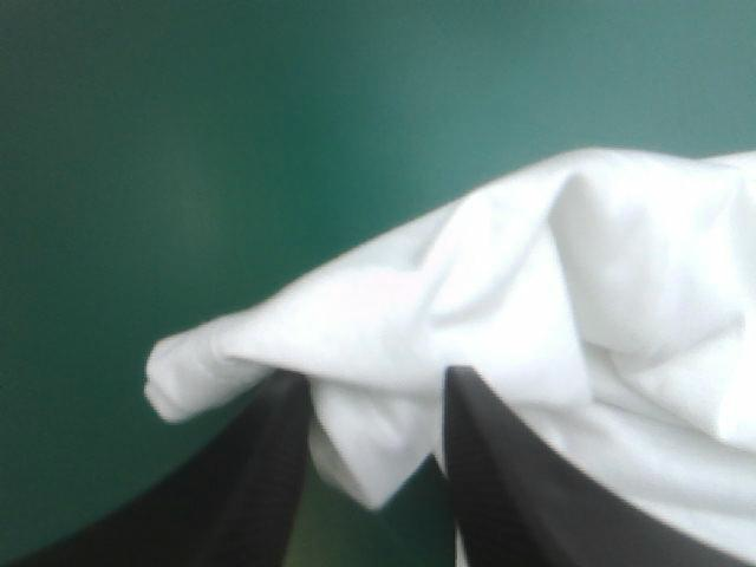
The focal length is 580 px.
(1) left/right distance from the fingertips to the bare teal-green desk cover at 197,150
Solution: Left: 0.075 meters
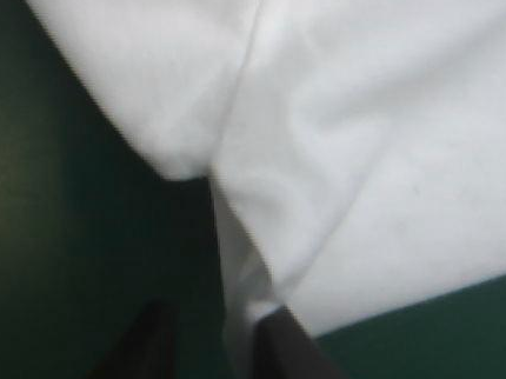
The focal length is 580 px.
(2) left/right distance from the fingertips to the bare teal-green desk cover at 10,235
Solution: Left: 0.055 meters
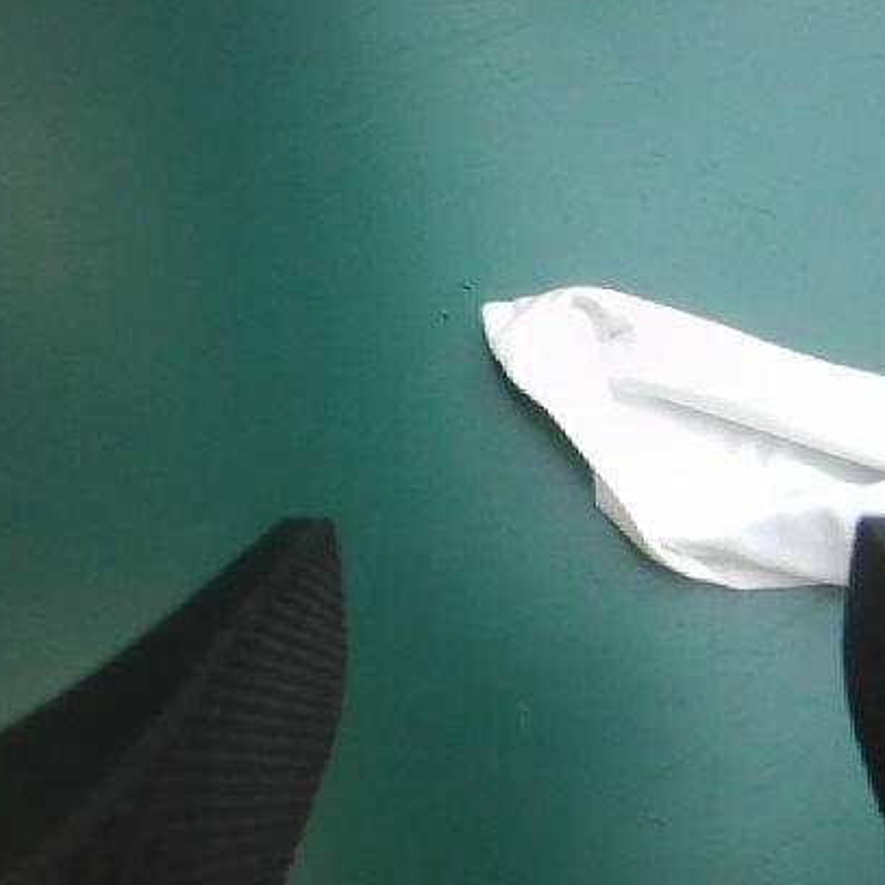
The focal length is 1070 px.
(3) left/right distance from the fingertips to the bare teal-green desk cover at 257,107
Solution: Left: 0.125 meters
